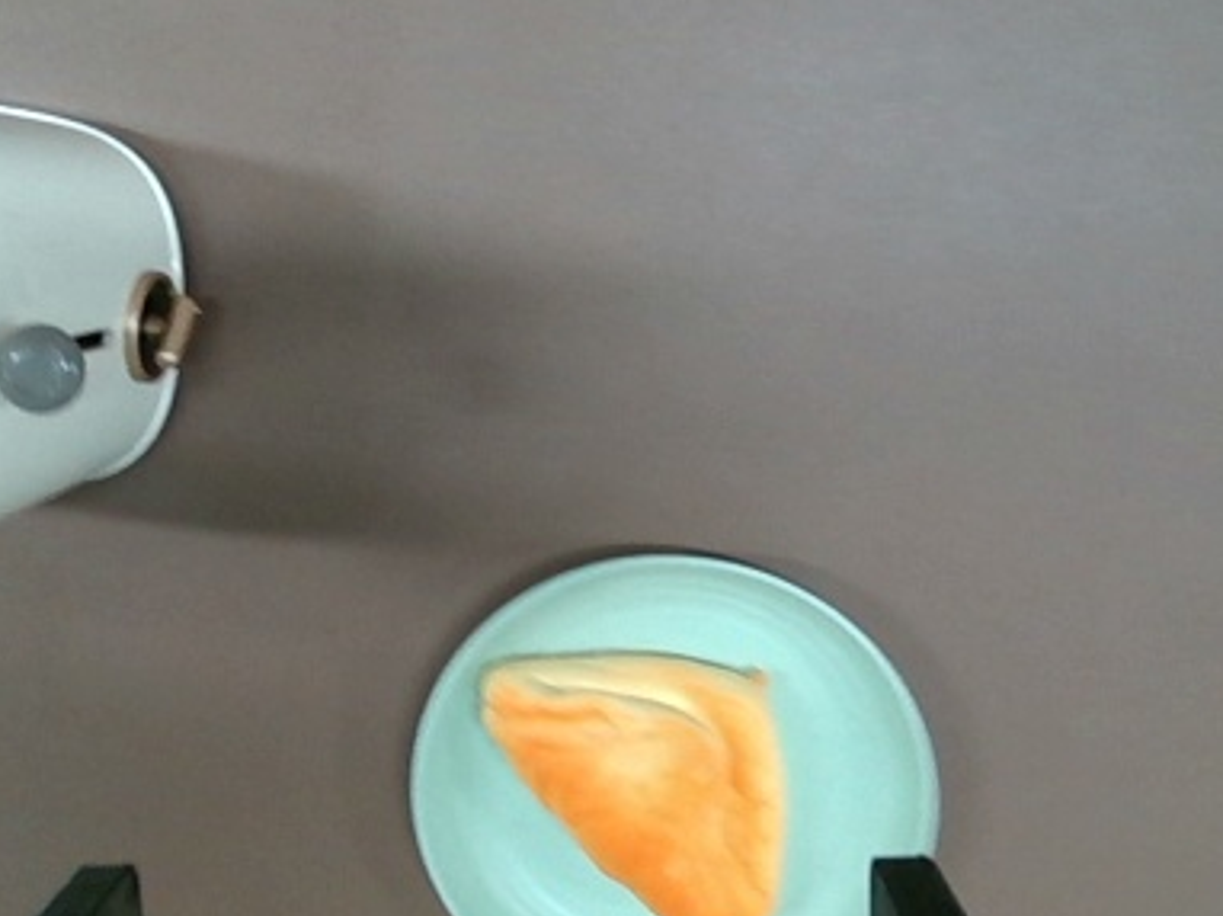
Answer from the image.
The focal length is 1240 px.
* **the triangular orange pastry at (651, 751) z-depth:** 44.7cm
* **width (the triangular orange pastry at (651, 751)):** 9.2cm
